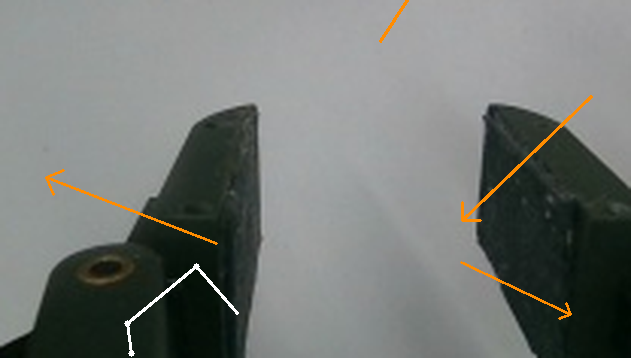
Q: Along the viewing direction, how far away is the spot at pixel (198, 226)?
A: About 2.9 inches.
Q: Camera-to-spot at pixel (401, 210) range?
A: About 6.6 inches.
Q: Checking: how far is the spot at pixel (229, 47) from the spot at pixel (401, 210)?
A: About 3.0 inches.
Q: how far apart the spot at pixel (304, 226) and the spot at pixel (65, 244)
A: About 2.8 inches.
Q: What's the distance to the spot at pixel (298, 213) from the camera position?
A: About 6.9 inches.
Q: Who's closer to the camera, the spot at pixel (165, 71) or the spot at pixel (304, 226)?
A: The spot at pixel (304, 226).
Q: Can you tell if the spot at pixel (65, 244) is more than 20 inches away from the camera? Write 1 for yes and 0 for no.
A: 0
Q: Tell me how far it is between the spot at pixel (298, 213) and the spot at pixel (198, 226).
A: About 4.0 inches.
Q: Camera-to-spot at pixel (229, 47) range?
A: About 7.9 inches.
